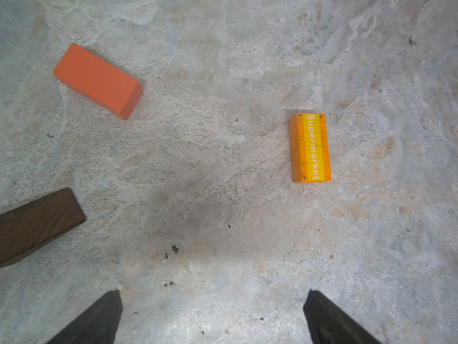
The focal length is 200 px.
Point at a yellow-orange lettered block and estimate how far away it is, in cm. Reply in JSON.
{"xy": [310, 148], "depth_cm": 17.4}
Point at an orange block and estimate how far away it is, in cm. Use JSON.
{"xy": [98, 81], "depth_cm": 15.9}
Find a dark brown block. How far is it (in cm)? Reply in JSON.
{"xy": [22, 228], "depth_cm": 14.1}
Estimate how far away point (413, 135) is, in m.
0.204
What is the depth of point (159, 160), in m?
0.172
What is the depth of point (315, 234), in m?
0.182
